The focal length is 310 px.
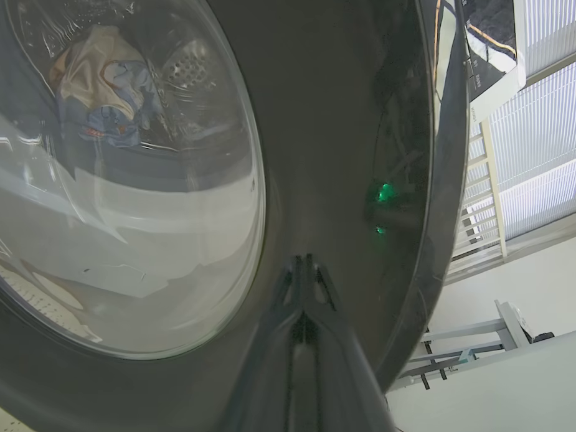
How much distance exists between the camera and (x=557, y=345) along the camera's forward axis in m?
0.86

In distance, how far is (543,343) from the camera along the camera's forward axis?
0.88m

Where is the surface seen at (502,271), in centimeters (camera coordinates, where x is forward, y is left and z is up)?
(166.3, -124.2, -32.2)

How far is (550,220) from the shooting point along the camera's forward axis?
174.3cm

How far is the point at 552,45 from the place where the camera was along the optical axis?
1.07 m

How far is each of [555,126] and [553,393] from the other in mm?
1183

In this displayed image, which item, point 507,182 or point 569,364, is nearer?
point 569,364

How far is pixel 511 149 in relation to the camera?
1402mm

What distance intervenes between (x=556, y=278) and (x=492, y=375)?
3.241ft

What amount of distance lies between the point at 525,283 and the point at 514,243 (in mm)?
262

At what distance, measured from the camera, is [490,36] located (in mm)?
278

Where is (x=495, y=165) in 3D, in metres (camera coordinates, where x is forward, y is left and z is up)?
(1.439, -1.045, 0.255)

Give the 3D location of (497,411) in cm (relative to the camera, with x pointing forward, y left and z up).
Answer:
(86.1, -62.9, -59.4)

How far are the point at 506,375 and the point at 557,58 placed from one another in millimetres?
1239

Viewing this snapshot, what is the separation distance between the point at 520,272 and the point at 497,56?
5.803 feet

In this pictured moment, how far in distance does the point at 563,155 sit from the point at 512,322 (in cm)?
102.7

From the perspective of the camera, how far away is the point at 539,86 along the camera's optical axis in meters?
1.19

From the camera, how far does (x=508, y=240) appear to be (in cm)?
182.3

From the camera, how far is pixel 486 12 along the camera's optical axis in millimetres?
259
